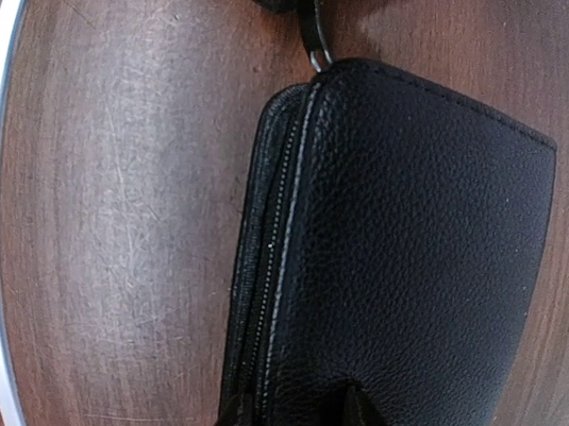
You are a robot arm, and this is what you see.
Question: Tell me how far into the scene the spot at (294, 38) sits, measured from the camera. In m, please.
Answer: It's 0.108 meters away.

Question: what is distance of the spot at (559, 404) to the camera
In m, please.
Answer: Its depth is about 0.147 meters.

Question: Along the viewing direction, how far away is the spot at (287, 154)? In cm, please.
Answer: Maybe 8.3 centimeters.

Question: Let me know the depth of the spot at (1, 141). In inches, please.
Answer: Approximately 3.9 inches.

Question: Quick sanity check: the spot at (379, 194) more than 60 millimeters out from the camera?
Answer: yes

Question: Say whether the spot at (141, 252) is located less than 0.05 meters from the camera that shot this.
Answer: no

